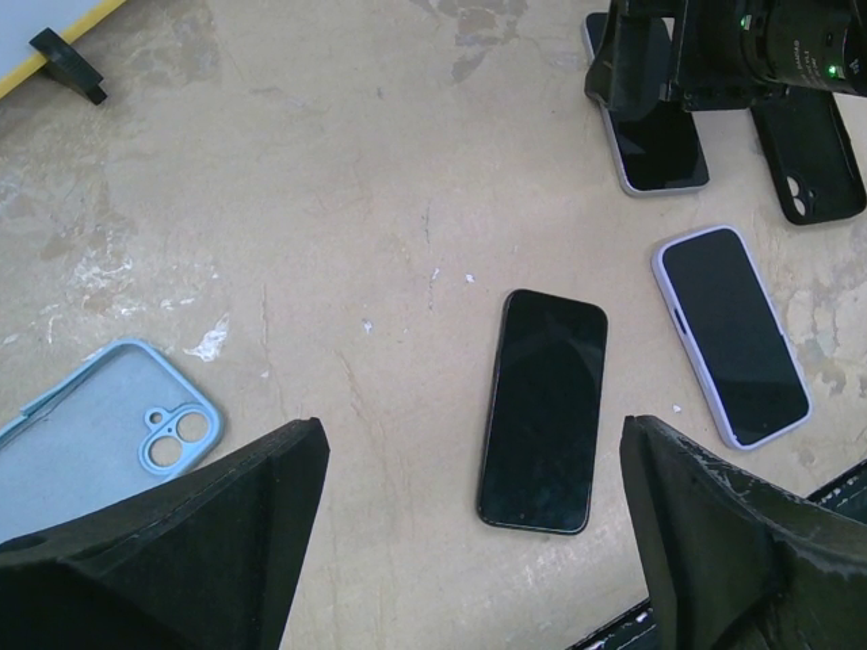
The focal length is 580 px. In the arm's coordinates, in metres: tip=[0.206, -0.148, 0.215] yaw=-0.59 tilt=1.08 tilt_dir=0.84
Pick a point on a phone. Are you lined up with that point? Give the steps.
Phone: at (534, 490)
Where the gripper would land, going straight down: (404, 450)
Offset right in the image ≈ 0.077 m
Offset up in the image ≈ -0.024 m
Image right, in the arm's axes = (cos(yaw), sin(yaw)) = (cos(-0.59), sin(-0.59)) = (0.831, -0.556)
Image up, in the arm's axes = (-sin(yaw), cos(yaw)) = (0.556, 0.831)
Move = offset right · image right + offset up · image up = 0.077 · (0.831, -0.556) + (-0.024) · (0.556, 0.831) = (0.051, -0.063) m
Goal = tip + move = (0.206, -0.148) + (0.051, -0.063) = (0.257, -0.211) m
Length of the move = √(0.051² + (-0.063)²) = 0.081 m
Lined up (within 0.02 m)? 0.081 ≥ 0.02, so no
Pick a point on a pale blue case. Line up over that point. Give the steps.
Pale blue case: at (64, 463)
Where the gripper would land, going straight down: (404, 450)
Offset right in the image ≈ -0.172 m
Offset up in the image ≈ -0.009 m
Image right, in the arm's axes = (cos(yaw), sin(yaw)) = (cos(-0.59), sin(-0.59)) = (0.831, -0.556)
Image up, in the arm's axes = (-sin(yaw), cos(yaw)) = (0.556, 0.831)
Move = offset right · image right + offset up · image up = -0.172 · (0.831, -0.556) + (-0.009) · (0.556, 0.831) = (-0.148, 0.088) m
Goal = tip + move = (0.206, -0.148) + (-0.148, 0.088) = (0.058, -0.060) m
Length of the move = √((-0.148)² + 0.088²) = 0.172 m
Lined up to begin with (within 0.02 m)? 0.172 ≥ 0.02, so no
